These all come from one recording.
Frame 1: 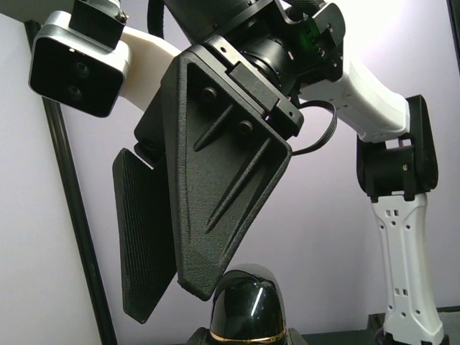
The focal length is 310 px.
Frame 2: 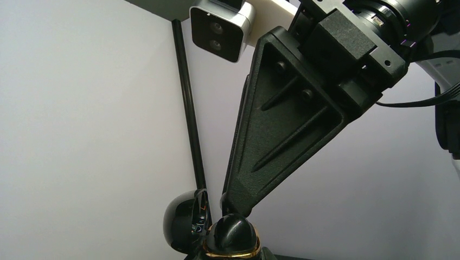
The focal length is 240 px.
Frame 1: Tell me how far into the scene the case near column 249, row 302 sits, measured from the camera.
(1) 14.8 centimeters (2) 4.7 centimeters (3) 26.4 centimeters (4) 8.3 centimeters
(4)
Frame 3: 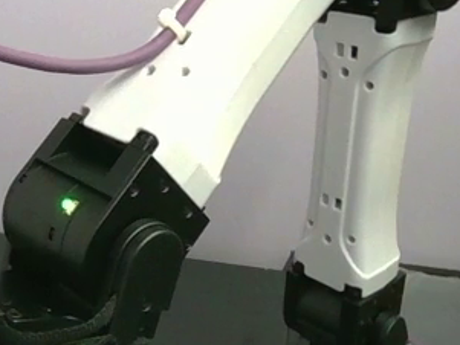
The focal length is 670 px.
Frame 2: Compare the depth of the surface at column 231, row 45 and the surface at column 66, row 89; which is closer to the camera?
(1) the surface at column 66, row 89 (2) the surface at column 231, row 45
(2)
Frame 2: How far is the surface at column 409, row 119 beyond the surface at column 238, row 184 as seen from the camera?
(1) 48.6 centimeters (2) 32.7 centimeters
(1)
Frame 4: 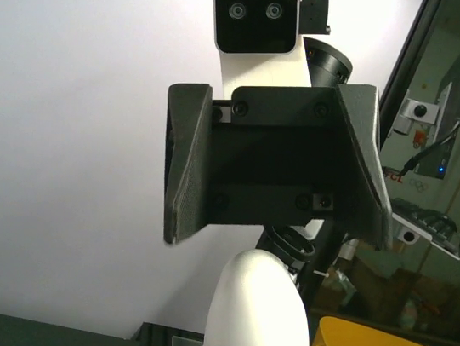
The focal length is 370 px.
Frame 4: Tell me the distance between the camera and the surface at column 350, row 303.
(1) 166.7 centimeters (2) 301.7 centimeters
(2)
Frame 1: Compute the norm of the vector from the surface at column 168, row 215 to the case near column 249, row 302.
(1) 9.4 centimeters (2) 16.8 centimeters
(1)
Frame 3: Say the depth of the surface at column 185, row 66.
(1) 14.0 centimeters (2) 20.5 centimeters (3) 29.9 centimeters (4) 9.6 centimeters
(3)
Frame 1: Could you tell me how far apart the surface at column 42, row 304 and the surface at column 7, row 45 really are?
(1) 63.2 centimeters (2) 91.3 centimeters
(1)
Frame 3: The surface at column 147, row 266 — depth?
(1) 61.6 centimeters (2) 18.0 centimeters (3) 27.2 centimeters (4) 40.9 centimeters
(3)
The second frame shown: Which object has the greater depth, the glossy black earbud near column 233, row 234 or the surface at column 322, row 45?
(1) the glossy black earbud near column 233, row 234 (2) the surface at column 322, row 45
(2)
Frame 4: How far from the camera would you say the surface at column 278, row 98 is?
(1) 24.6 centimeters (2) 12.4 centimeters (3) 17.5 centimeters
(3)
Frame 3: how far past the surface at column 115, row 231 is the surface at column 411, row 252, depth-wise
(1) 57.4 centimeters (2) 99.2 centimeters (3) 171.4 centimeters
(1)
